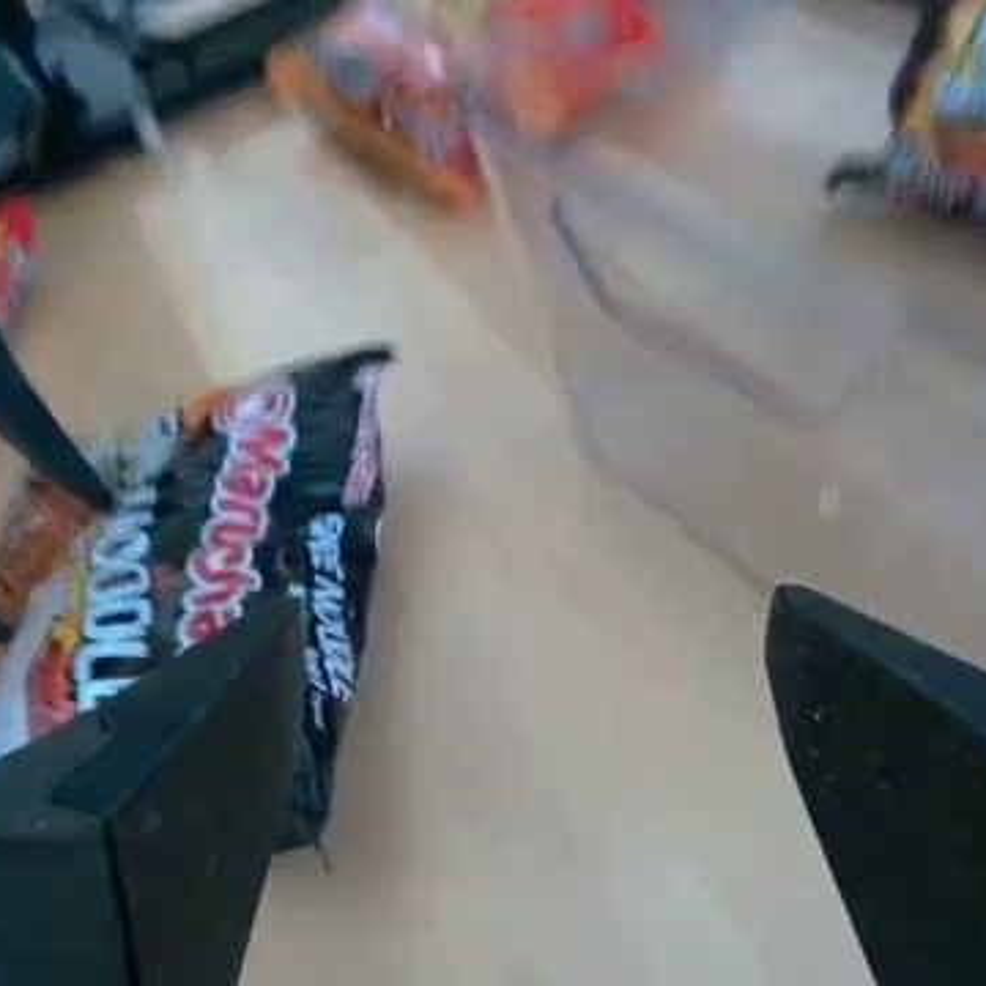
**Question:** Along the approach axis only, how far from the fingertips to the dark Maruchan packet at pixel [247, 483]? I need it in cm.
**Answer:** 12.1 cm

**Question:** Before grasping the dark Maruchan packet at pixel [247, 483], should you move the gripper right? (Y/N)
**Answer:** N

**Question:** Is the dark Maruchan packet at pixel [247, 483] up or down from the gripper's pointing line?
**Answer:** down

